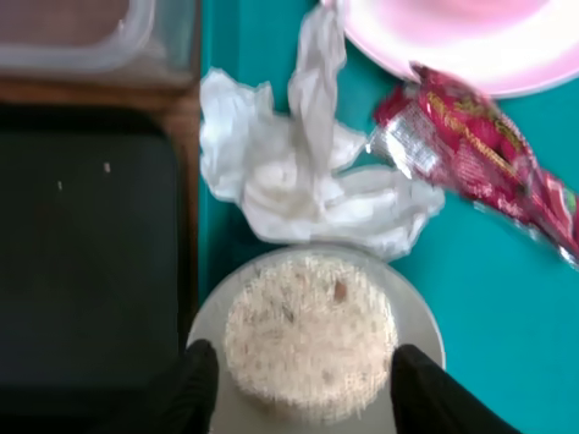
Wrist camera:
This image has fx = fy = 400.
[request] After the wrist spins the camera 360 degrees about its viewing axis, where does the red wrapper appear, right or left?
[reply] Right.
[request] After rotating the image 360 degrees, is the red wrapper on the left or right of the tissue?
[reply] Right.
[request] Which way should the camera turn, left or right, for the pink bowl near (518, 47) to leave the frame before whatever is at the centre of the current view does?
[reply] Left.
